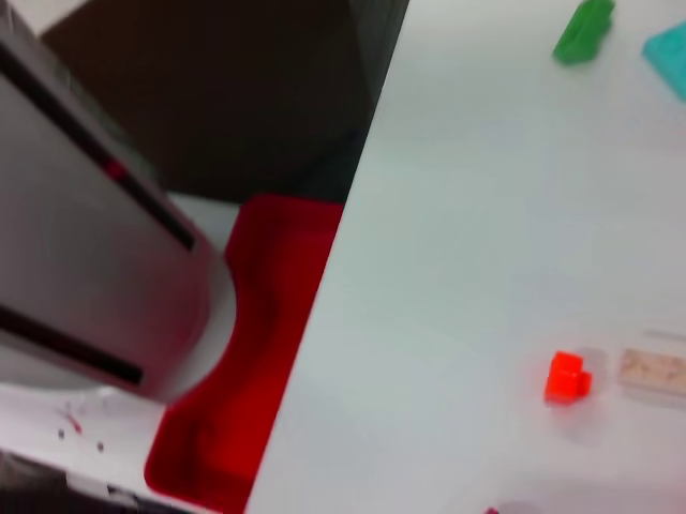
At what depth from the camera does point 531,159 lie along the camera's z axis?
281 millimetres

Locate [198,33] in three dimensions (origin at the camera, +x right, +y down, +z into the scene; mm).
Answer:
(-177, -267, 768)

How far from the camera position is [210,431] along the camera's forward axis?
80.1 centimetres

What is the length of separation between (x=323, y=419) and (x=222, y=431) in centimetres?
58.1

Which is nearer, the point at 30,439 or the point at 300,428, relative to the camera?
the point at 300,428

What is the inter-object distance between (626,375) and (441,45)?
173 mm

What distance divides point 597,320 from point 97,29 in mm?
663

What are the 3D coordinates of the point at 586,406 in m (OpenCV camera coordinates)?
(0.086, 0.053, 0.239)

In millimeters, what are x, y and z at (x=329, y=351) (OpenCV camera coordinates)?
(-8, 37, 265)

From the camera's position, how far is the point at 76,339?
581 millimetres

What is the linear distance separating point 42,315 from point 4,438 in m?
0.402

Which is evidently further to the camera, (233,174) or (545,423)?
(233,174)

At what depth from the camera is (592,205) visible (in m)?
0.267

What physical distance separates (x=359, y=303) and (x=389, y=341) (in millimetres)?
21

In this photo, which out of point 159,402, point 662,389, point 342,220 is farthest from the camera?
point 159,402

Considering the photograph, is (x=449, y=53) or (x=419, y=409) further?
(x=449, y=53)

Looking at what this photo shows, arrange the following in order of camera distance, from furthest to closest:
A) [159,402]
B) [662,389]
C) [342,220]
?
[159,402] → [342,220] → [662,389]

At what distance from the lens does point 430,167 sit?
289 millimetres

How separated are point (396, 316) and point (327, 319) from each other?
2.9 cm

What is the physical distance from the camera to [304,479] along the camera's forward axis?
0.813 ft

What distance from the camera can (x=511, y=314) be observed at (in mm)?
257

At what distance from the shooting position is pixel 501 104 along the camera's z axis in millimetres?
294

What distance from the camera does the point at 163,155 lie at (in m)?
0.938
